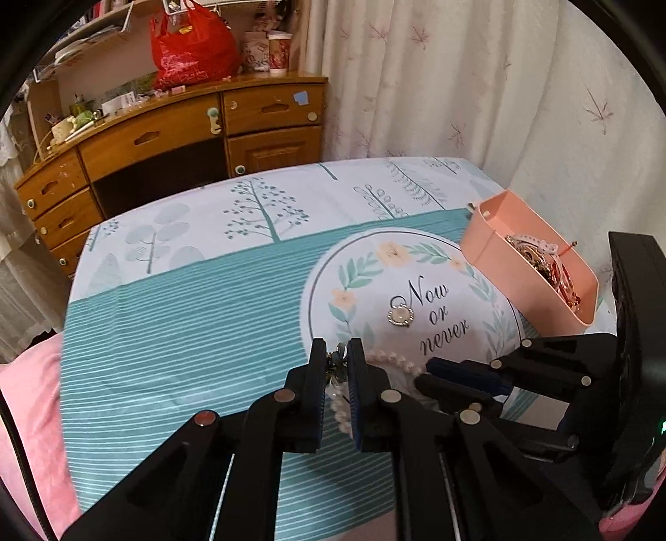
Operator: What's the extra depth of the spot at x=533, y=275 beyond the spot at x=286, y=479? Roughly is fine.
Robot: Around 6 cm
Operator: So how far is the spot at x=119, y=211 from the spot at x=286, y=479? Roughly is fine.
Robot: Around 101 cm
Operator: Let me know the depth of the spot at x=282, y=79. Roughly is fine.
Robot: Around 59 cm
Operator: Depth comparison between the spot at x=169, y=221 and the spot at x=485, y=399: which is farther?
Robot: The spot at x=169, y=221
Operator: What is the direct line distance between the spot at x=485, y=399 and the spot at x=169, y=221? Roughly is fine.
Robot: Around 32 cm
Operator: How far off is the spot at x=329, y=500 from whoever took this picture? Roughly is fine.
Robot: Around 11 cm
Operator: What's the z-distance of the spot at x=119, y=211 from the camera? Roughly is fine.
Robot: Around 67 cm
